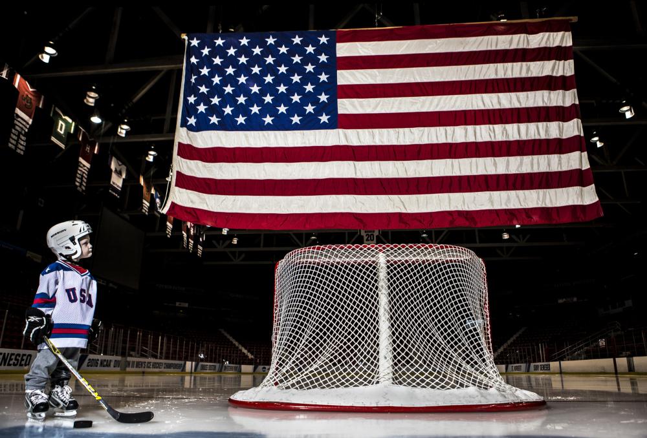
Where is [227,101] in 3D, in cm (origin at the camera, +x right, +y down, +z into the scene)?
(-118, -145, 542)

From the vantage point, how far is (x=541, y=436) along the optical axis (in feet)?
8.21

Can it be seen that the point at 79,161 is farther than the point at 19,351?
No

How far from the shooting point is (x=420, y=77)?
211 inches

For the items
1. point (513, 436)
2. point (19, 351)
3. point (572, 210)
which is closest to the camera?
point (513, 436)

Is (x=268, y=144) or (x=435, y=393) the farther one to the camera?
(x=268, y=144)

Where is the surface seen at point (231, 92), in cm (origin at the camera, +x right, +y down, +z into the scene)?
(-113, -157, 546)

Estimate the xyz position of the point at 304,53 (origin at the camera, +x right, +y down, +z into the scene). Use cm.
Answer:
(-24, -212, 562)

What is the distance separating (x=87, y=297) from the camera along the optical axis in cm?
362

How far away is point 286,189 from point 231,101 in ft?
4.62

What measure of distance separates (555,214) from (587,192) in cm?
45

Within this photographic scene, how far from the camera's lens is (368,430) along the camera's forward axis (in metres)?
2.71

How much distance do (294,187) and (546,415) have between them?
3194 millimetres

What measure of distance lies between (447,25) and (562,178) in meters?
2.42

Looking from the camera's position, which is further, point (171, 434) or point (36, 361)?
point (36, 361)

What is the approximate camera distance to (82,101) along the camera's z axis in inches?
459

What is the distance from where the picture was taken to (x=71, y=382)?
8.82 metres

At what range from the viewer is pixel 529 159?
16.1 feet

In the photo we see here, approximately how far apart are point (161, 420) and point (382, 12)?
29.1 ft

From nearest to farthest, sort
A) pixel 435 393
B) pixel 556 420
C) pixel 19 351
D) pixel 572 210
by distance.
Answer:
pixel 556 420 < pixel 435 393 < pixel 572 210 < pixel 19 351

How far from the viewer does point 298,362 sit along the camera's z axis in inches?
186

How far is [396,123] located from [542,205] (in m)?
1.83

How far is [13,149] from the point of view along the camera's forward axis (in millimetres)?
8070
